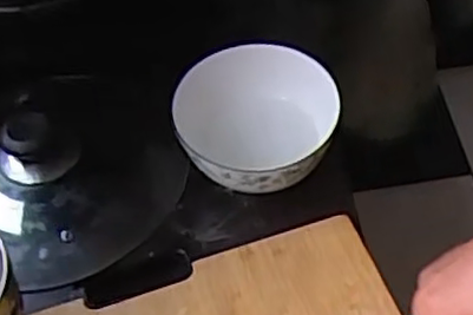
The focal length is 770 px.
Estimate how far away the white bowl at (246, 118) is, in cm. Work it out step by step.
Edges: (171, 114), (340, 114)
True size: about 14.2 cm
Size in pixels = 340 - 171 = 169 px
Distance = focal length * true size / size in pixels = 770 * 14.2 / 169 = 64.7 cm
